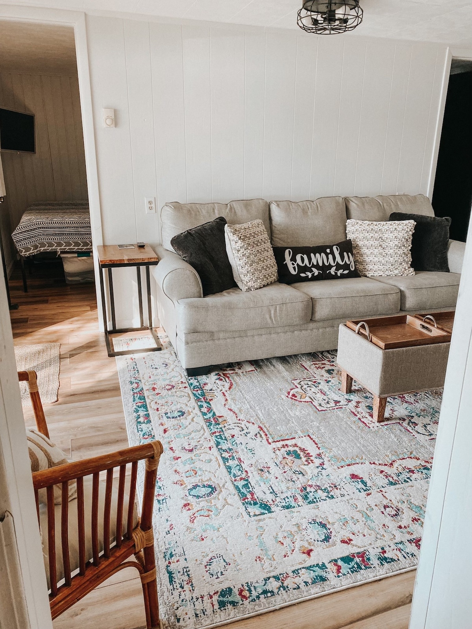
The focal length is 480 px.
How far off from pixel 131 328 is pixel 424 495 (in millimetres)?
2622

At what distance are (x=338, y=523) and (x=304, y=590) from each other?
348 mm

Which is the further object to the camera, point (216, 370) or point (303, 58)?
point (303, 58)

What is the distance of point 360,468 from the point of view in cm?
221

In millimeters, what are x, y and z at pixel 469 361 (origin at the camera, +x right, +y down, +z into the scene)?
(266, 53, 547)

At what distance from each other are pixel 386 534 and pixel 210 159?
300cm

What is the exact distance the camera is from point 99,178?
361cm

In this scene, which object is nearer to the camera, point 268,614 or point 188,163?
point 268,614

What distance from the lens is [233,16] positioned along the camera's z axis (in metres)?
3.36

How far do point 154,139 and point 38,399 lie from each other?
2586 millimetres

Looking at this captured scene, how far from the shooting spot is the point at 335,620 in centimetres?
150

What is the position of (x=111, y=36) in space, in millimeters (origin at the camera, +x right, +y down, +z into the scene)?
(-874, -1948, 3354)

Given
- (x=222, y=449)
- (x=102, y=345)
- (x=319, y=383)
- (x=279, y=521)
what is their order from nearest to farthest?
1. (x=279, y=521)
2. (x=222, y=449)
3. (x=319, y=383)
4. (x=102, y=345)

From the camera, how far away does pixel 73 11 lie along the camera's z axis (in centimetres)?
323

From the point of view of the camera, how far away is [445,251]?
12.8 ft

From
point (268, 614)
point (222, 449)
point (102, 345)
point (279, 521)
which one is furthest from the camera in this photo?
point (102, 345)

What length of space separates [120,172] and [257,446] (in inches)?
92.8

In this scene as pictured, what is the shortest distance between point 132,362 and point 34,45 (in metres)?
3.47

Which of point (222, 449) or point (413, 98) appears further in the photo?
point (413, 98)

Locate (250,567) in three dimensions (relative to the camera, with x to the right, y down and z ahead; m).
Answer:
(0.05, 0.89, 1.68)

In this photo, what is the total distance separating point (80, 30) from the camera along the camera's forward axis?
10.8 ft

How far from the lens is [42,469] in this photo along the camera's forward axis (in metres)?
1.19

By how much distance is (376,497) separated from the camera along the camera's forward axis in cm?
202
